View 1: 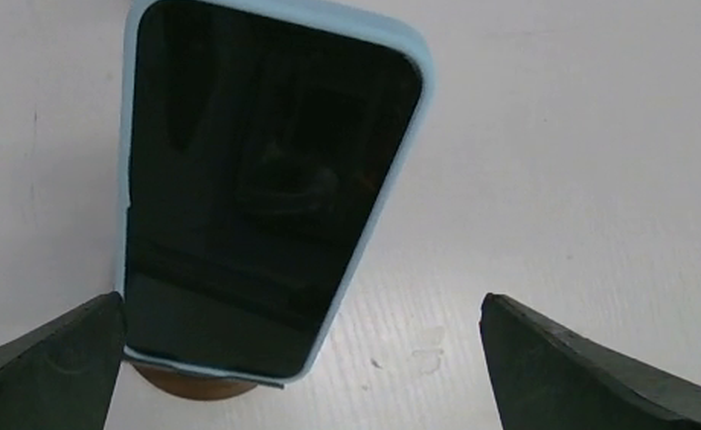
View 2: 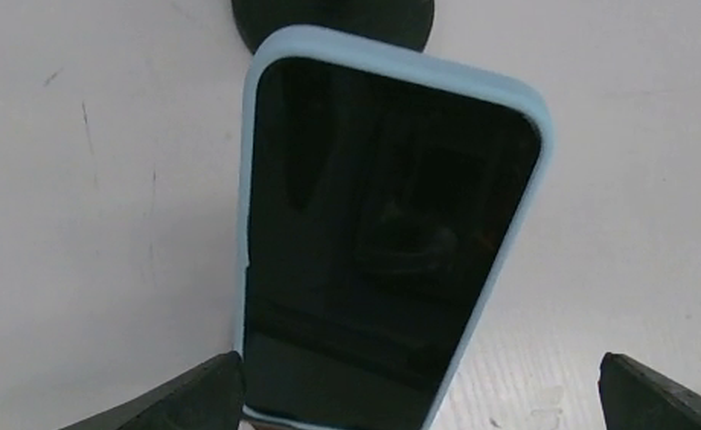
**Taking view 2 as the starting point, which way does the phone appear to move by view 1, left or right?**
Left.

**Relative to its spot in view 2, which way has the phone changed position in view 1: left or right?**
Left.

